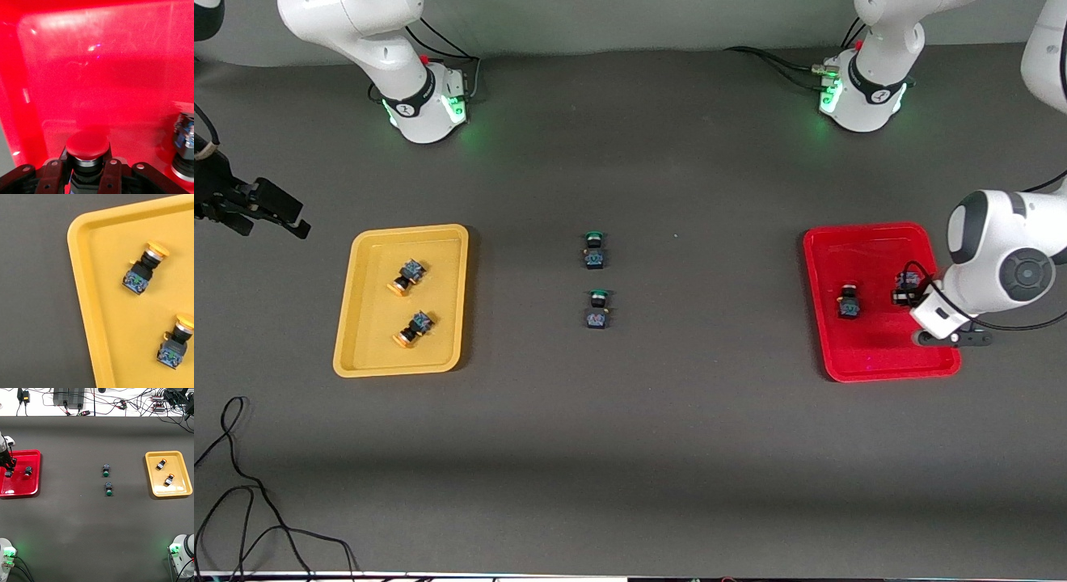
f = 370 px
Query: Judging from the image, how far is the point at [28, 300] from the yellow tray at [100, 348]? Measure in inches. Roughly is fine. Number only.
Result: 6
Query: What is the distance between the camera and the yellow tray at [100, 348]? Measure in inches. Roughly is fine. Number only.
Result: 23
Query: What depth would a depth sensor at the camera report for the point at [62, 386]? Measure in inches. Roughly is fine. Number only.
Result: 25
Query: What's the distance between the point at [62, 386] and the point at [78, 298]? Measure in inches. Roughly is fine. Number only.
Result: 6
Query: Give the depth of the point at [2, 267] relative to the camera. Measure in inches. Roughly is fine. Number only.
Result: 24
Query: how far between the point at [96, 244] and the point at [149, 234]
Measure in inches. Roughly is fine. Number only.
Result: 3
